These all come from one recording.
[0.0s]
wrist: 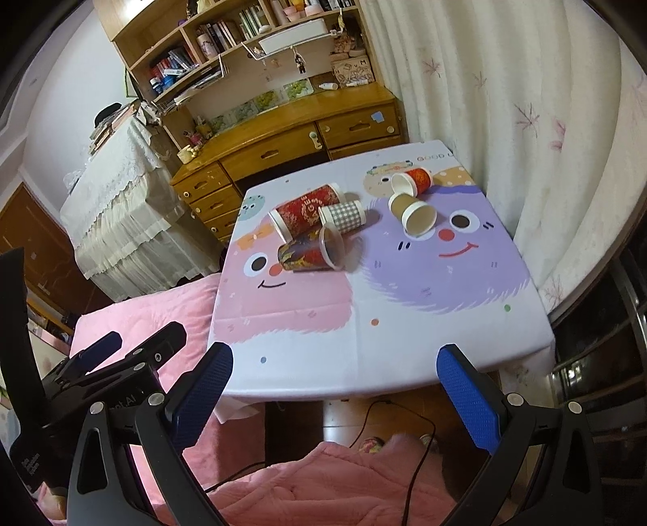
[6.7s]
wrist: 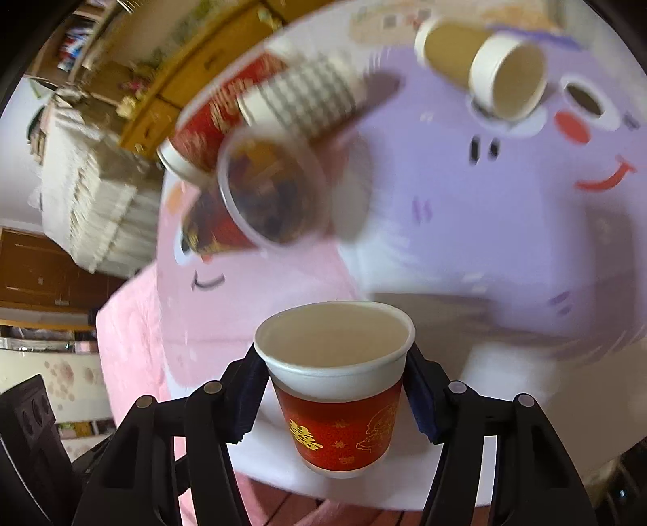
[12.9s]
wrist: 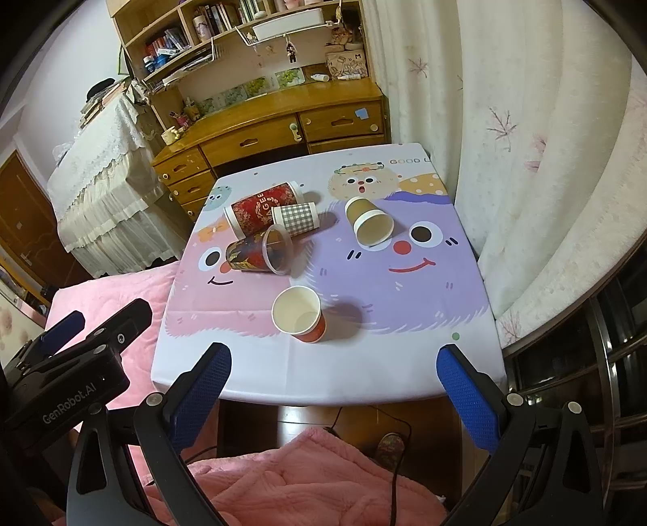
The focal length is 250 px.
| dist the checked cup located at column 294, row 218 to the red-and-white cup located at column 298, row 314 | 22 cm |
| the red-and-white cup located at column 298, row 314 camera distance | 37 cm |
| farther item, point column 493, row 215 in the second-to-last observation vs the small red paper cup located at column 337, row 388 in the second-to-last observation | point column 493, row 215 in the second-to-last observation |
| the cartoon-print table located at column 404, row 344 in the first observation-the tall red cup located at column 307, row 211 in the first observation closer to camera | the cartoon-print table |
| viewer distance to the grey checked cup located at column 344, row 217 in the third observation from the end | 52 cm |
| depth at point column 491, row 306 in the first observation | 37 cm |
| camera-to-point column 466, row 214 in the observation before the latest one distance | 14 cm |
